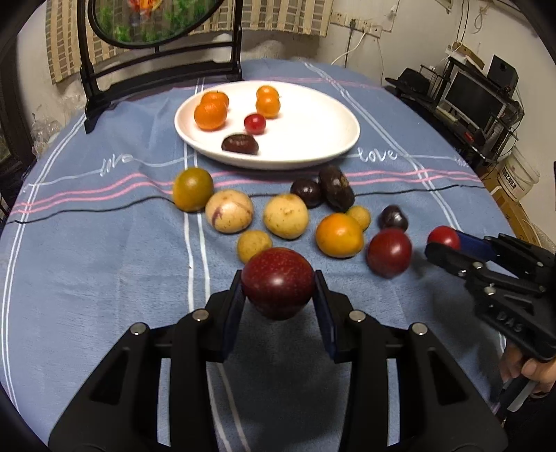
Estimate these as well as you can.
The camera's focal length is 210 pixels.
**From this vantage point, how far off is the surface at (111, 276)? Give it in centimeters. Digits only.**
14.0

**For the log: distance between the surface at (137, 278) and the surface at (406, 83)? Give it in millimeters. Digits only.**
1398

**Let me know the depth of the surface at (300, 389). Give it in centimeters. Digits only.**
11.2

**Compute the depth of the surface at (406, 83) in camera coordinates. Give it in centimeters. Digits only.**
87.3

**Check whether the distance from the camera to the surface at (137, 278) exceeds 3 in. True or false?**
true

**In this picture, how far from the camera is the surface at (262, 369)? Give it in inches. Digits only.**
4.7

